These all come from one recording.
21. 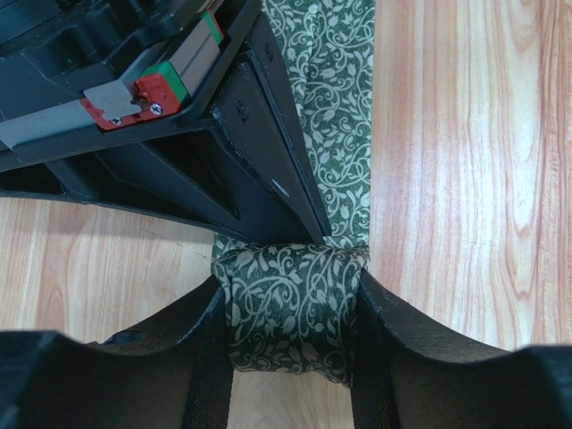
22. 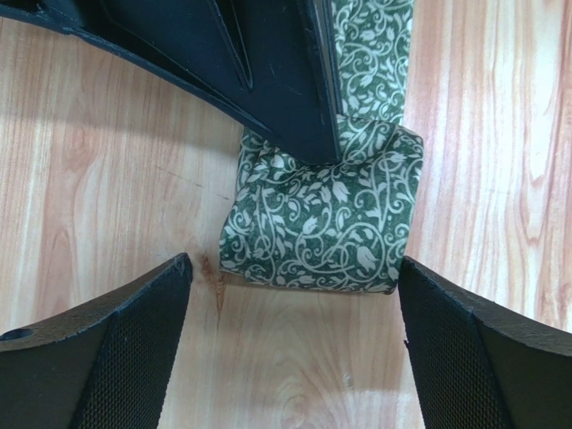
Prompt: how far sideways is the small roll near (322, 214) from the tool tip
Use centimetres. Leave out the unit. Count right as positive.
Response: +0.9

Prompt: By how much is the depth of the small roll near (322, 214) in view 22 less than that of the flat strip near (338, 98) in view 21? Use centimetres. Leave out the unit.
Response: 2.6

